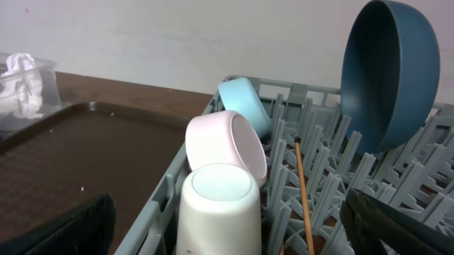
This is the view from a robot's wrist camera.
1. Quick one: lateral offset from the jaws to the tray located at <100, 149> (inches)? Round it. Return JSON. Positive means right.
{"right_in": -8}
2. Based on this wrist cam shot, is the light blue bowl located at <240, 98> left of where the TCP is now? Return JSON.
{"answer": false}
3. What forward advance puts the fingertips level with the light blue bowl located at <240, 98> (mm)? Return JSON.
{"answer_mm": 253}
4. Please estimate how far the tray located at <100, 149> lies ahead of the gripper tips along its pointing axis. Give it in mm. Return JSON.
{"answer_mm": 265}
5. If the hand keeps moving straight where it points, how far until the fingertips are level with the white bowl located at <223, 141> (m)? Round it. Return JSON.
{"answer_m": 0.14}
